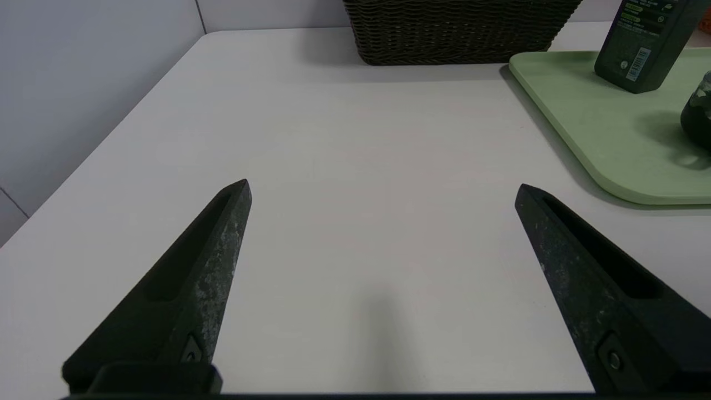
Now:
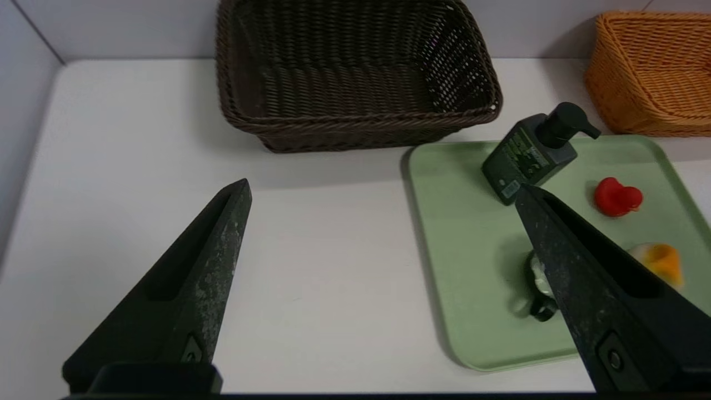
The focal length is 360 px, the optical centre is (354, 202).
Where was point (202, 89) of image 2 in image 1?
[309, 42]
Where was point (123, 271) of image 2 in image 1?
[220, 126]
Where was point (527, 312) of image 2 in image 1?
[704, 165]
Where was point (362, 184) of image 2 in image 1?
[461, 82]
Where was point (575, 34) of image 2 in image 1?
out of view
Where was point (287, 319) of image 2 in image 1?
[382, 158]
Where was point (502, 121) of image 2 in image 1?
hidden
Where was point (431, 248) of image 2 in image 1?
[549, 115]
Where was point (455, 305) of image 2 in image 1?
[593, 156]
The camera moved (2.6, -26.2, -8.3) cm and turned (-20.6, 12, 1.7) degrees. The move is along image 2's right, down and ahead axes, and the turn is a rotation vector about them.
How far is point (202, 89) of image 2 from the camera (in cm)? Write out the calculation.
In image 1: (309, 42)
Lens distortion: small
With the camera's turn undone = (309, 42) rotated by (20.6, -12, -1.7) degrees = (193, -168)
Parallax in y = -168 - 89 = -257 px
Pixels from centre = -168 - 202 = -370 px
Depth = (focal length * move down - pixels from centre * move ahead) / parallax = (360 * (-26.2) - (-370) * (-8.3)) / (-257) = (-9432 - 3071) / (-257) = -12503 / (-257) = 48.6 cm
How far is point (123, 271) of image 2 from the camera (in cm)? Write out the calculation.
In image 1: (220, 126)
Lens distortion: small
With the camera's turn undone = (220, 126) rotated by (20.6, -12, -1.7) degrees = (86, -42)
Parallax in y = -42 - 271 = -313 px
Pixels from centre = -42 - 202 = -244 px
Depth = (focal length * move down - pixels from centre * move ahead) / parallax = (360 * (-26.2) - (-244) * (-8.3)) / (-313) = (-9432 - 2025.2) / (-313) = -11457.2 / (-313) = 36.6 cm
